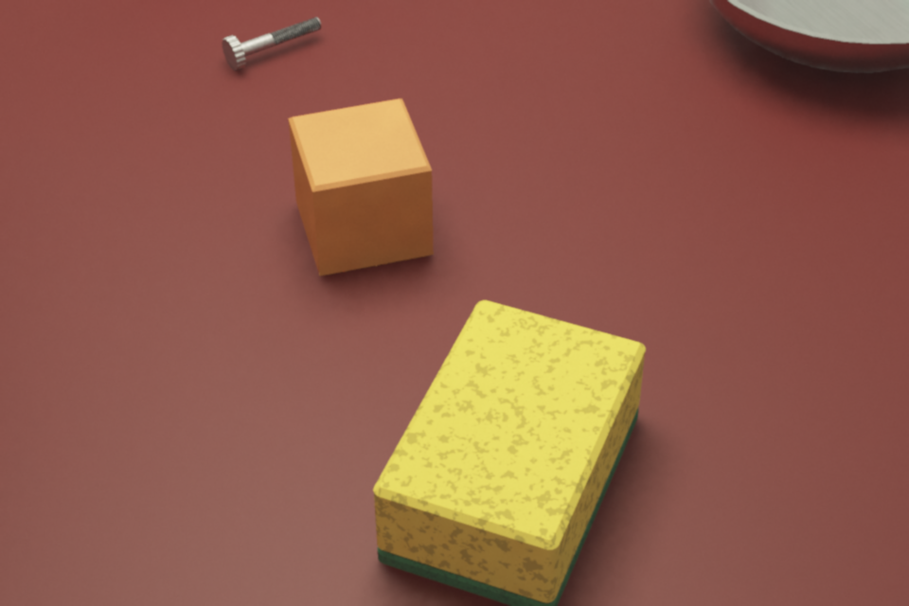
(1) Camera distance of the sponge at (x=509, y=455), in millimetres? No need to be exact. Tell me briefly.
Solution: Its depth is about 500 mm.
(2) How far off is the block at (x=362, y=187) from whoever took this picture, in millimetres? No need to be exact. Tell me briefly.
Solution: It's about 584 mm away.
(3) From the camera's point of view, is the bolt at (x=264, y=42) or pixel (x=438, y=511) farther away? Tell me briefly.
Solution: That's the bolt at (x=264, y=42).
